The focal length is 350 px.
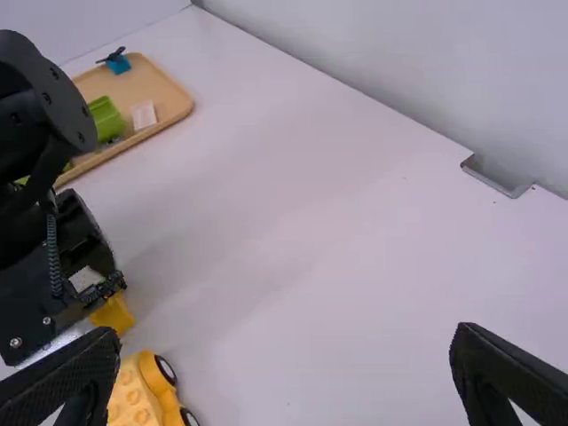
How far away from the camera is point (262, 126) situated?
1.533 feet

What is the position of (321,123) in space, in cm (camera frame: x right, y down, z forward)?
(4.7, -12.1, 45.0)

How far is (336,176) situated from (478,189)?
0.14 metres

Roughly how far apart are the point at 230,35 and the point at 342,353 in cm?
61.1

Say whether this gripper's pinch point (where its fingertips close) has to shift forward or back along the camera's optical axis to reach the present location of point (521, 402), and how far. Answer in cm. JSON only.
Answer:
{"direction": "back", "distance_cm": 2.7}

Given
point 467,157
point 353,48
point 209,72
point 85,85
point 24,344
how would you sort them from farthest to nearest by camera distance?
1. point 85,85
2. point 209,72
3. point 353,48
4. point 467,157
5. point 24,344

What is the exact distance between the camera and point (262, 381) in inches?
10.59

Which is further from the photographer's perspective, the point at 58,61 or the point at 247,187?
the point at 58,61

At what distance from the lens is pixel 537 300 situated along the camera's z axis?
27.2cm

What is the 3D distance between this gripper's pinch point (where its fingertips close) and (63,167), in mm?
182

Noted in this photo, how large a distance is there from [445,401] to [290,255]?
0.17m

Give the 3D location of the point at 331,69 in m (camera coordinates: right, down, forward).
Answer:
(0.072, -0.231, 0.542)

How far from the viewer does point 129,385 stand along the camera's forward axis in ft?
0.80

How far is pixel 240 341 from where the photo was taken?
11.49 inches

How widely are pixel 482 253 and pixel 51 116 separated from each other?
332mm

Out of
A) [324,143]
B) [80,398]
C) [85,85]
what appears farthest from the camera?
[85,85]

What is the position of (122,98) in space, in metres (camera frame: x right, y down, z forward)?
(-0.266, -0.194, 0.567)

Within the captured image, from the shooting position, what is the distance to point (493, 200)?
1.104ft

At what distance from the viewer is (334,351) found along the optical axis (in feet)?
0.90

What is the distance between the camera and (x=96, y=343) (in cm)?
8.5

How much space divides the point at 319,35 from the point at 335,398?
0.49 metres

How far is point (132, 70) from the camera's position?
2.050 feet

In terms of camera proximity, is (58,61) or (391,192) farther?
(58,61)

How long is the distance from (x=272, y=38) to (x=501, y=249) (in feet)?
1.75

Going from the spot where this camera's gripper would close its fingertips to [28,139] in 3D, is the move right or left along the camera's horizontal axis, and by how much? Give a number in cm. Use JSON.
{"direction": "left", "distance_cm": 13.7}

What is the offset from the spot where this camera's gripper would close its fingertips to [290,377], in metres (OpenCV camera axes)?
(0.004, 0.089, 0.173)

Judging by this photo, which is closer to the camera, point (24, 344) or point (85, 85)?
point (24, 344)
